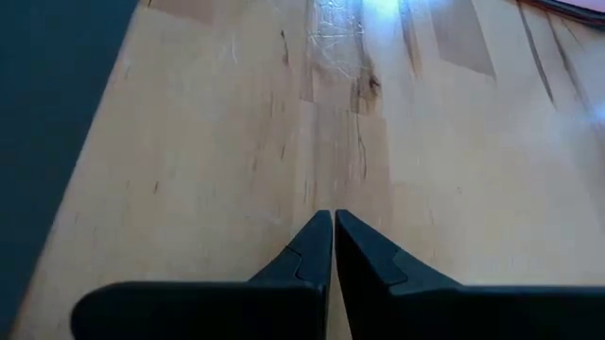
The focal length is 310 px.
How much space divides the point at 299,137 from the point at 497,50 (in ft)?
0.572

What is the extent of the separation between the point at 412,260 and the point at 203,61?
117mm

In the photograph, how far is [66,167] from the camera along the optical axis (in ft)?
0.326

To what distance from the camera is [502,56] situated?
211 mm

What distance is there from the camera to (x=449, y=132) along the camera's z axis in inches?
6.38

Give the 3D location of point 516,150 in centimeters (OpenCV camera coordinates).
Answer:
(12.0, -1.3, 17.2)

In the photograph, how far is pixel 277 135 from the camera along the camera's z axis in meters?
0.129

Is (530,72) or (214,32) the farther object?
(530,72)

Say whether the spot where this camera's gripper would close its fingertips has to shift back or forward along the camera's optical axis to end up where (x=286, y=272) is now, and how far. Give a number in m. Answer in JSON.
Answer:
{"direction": "back", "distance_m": 0.047}

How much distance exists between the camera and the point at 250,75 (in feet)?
0.454

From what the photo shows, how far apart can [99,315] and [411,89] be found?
16.8cm

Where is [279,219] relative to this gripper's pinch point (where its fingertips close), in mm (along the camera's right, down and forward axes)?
(-20, -2, 4)

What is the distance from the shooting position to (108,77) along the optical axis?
0.117 meters

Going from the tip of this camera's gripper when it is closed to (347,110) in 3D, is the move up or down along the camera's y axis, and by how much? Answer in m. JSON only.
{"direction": "up", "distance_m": 0.049}

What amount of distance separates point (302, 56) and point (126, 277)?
12.1 centimetres

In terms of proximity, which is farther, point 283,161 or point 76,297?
point 283,161

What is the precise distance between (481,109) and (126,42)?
0.612 ft

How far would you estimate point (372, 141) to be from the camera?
144 mm

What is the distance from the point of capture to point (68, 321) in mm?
83

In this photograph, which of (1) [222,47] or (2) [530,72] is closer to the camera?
(1) [222,47]

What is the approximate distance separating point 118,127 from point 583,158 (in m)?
0.253

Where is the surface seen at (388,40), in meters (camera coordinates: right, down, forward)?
(0.049, -0.079, 0.180)

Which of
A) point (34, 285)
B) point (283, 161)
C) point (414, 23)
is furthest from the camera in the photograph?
point (414, 23)

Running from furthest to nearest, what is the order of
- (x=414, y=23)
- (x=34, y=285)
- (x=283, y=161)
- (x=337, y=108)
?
(x=414, y=23) → (x=337, y=108) → (x=283, y=161) → (x=34, y=285)

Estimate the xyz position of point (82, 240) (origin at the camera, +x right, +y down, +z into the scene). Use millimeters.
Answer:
(-68, 20, 92)

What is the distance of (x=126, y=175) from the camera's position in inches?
4.09

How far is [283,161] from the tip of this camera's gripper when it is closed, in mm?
34
